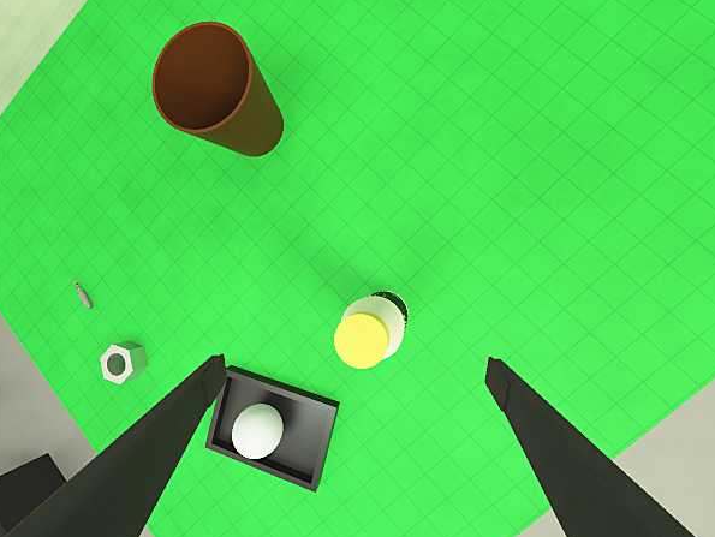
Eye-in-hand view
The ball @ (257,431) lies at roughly 281 mm from the camera.
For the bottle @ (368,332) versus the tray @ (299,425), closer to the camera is the bottle.
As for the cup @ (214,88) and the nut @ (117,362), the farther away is the nut.
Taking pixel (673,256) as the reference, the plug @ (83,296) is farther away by 107 mm.
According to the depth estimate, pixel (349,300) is 314 mm from the camera.
